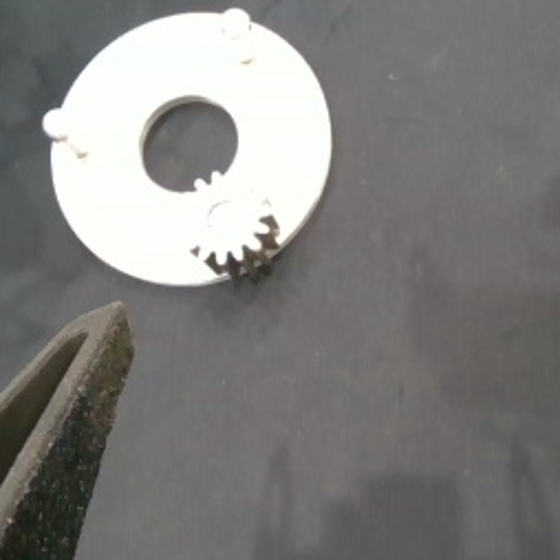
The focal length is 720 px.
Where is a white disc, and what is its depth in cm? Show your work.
Pixel: (206, 58)
Edge pixels: (67, 215), (314, 78)
Apparent span = √((314 - 67)² + (215 - 78)²) = 282 px
True span ≈ 13.6 cm
Distance = focal length · true span / apparent span = 720 · 13.6 / 282 = 34.7 cm
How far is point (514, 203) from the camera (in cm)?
33.1
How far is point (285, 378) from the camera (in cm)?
33.1
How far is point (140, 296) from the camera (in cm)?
34.4
